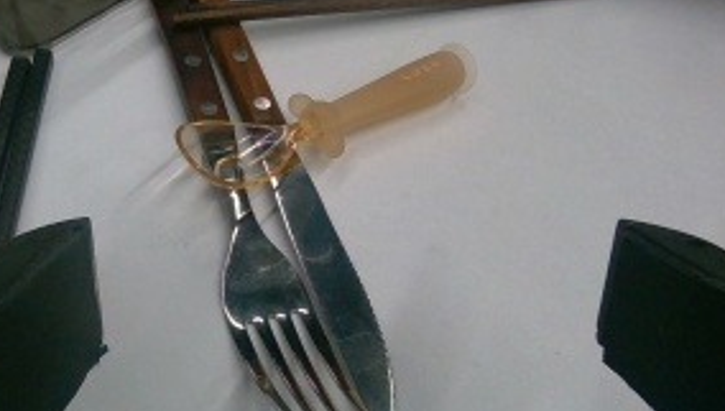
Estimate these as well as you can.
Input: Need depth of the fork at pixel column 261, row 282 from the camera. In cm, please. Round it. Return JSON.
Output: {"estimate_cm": 16}
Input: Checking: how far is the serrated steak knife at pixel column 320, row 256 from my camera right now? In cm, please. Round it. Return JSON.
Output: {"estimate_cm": 16}
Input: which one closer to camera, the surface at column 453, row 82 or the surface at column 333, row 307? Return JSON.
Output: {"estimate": "surface at column 333, row 307"}
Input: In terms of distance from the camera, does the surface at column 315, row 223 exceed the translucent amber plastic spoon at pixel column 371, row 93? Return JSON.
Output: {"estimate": false}
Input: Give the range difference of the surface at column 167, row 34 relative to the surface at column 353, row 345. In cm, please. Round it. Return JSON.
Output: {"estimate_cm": 6}
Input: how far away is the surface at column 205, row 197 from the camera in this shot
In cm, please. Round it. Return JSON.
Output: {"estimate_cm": 17}
